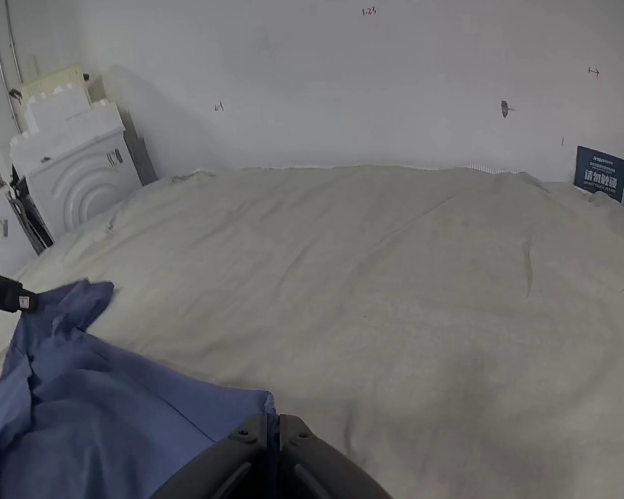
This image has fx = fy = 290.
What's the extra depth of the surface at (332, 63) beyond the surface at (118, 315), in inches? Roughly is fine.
16
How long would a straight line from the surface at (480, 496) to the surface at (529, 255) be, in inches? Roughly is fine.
13
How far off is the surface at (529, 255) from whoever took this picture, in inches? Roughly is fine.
13
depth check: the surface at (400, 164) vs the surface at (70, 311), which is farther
surface at (400, 164)
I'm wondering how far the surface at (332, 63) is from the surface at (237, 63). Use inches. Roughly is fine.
14
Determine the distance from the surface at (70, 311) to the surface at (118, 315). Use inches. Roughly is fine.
3
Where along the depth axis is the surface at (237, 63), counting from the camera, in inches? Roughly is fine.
35
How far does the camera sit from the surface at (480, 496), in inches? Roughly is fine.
5
